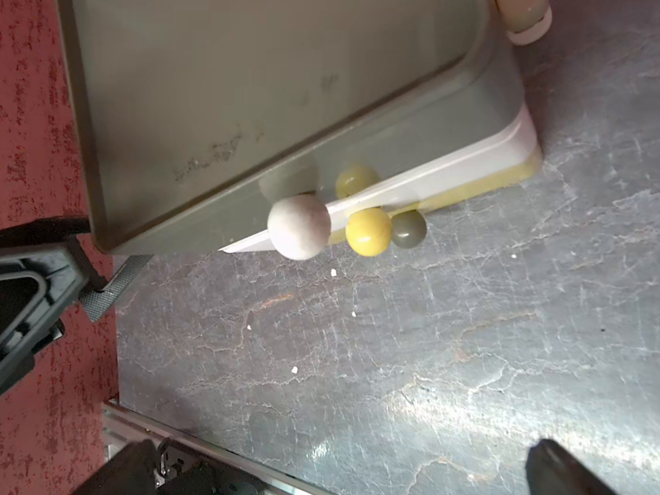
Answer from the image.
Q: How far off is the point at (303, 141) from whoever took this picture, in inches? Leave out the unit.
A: 5.3
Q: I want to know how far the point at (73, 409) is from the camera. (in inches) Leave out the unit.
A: 27.0
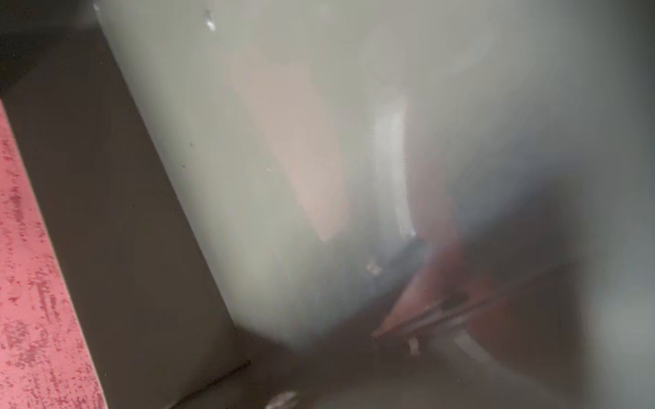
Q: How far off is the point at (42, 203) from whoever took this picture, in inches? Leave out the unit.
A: 6.7
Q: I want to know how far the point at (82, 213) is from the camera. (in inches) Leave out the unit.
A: 6.9
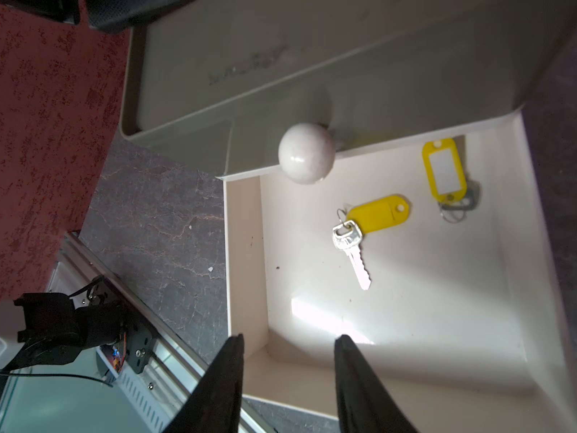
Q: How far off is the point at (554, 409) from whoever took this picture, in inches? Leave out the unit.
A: 5.1
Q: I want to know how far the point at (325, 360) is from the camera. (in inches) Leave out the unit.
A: 8.4
